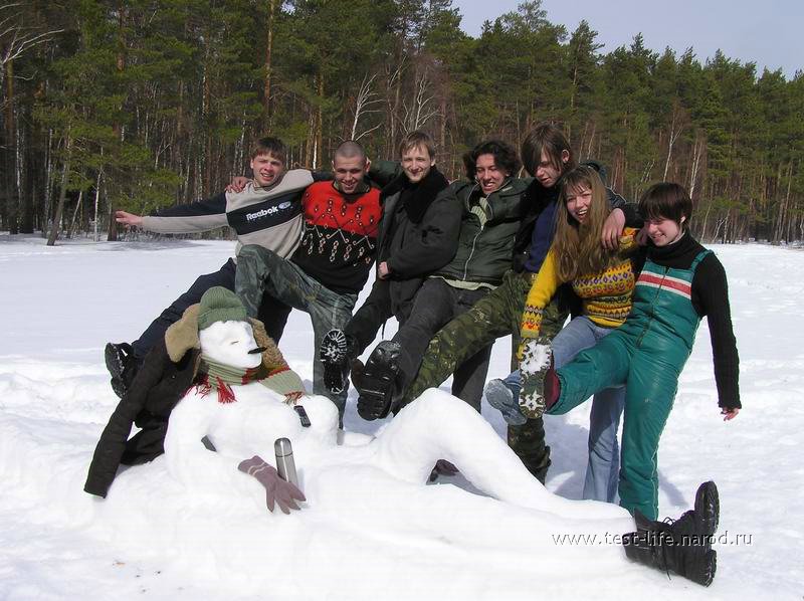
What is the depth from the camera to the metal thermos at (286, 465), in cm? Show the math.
Edges: (287, 438), (296, 487)
True size across the view ≈ 20.1 cm
Size in the image = √((296 − 287)² + (487 − 438)²) = 50 px
Focal length ≈ 630 px
Depth = focal length × true size / size in the image = 630 × 20.1 / 50 = 253.3 cm
